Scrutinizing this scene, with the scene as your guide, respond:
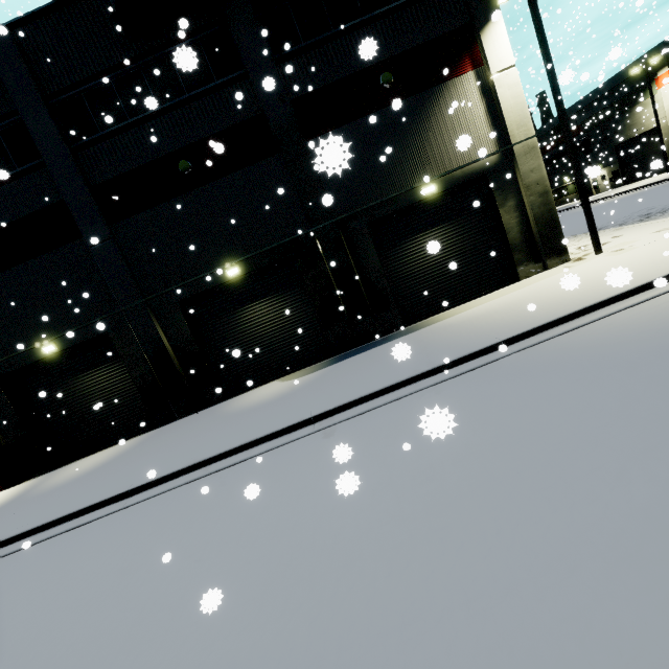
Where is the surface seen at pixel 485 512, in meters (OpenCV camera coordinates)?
(1.77, 2.09, 3.93)

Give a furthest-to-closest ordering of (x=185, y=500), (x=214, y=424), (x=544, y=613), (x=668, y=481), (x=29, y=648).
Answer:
(x=214, y=424), (x=185, y=500), (x=29, y=648), (x=668, y=481), (x=544, y=613)

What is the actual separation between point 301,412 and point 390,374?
2.56 m

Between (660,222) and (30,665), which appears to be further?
(660,222)

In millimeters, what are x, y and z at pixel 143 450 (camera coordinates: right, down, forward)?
(-6523, 3950, 11438)

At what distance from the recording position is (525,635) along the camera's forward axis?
268 centimetres

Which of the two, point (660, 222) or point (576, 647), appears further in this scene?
point (660, 222)

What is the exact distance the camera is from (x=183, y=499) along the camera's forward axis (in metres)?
7.36

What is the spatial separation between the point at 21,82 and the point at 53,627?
53.0 ft

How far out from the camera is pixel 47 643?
4.75 metres

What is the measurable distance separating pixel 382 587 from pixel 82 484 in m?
11.0

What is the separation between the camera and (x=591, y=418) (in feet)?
15.5

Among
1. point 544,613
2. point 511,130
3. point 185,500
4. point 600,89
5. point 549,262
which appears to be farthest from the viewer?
point 600,89

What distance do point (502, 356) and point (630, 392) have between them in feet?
9.49

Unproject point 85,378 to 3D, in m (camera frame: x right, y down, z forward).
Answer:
(-10.35, 1.84, 13.88)

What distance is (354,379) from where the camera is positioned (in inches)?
380

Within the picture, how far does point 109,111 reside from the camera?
12.1m

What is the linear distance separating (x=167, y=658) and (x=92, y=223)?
1361cm

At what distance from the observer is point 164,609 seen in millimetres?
4453

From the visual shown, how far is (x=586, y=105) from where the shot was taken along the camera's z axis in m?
38.2

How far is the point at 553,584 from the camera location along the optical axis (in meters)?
2.93

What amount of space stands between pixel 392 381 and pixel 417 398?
0.93 meters

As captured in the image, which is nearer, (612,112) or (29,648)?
(29,648)
